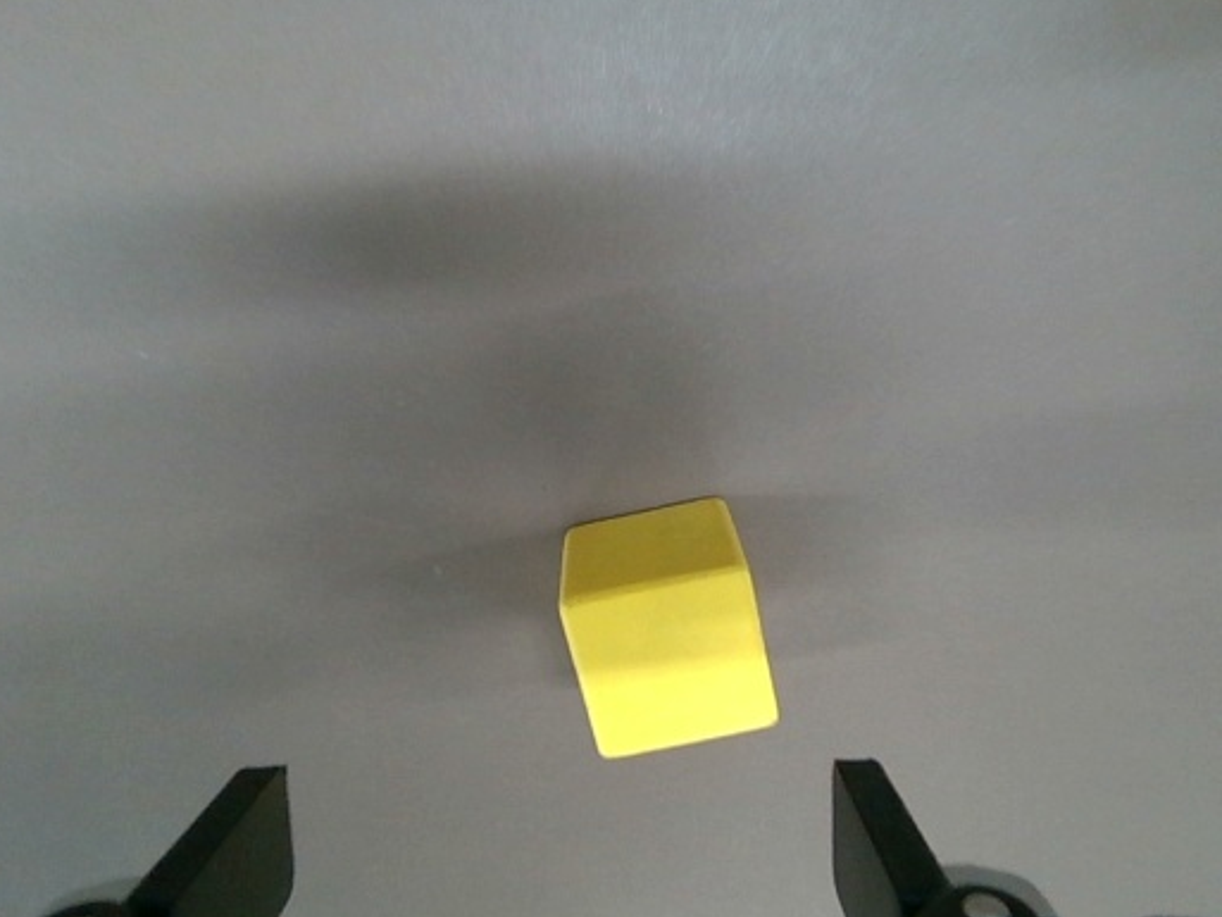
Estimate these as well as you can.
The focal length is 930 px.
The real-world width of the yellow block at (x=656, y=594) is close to 5 cm.
